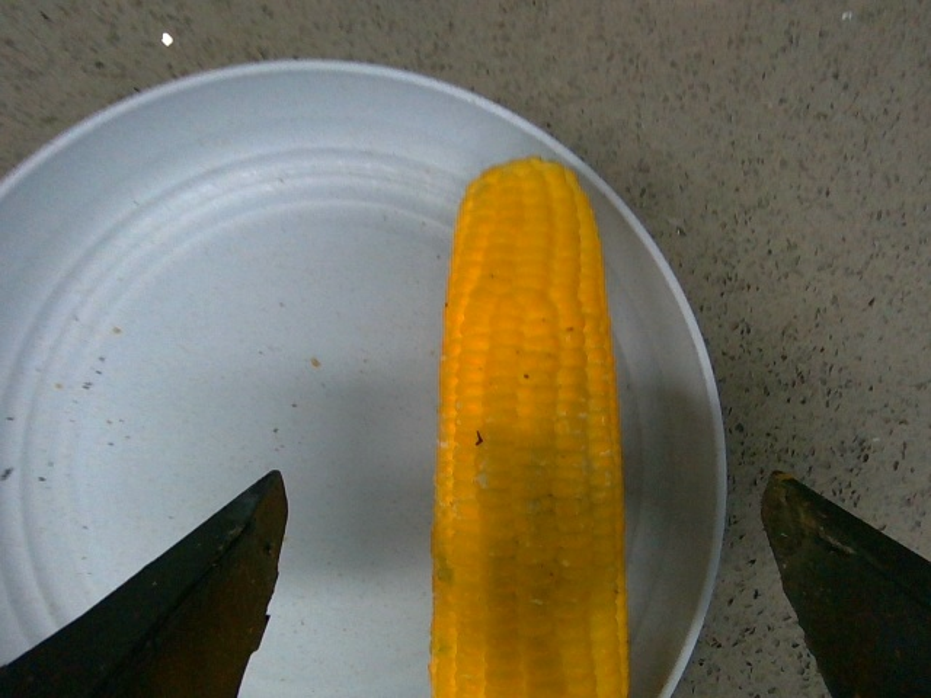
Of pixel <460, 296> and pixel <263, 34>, pixel <460, 296> is higher.
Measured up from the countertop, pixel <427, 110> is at 29 mm.
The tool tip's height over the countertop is 82 mm.
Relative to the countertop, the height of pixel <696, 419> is 26 mm.
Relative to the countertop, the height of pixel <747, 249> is 0 mm.
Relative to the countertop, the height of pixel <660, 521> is 16 mm.
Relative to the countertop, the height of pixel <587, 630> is 52 mm.
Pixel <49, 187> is 29 mm above the countertop.
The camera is 184 mm above the countertop.
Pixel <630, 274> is 25 mm above the countertop.
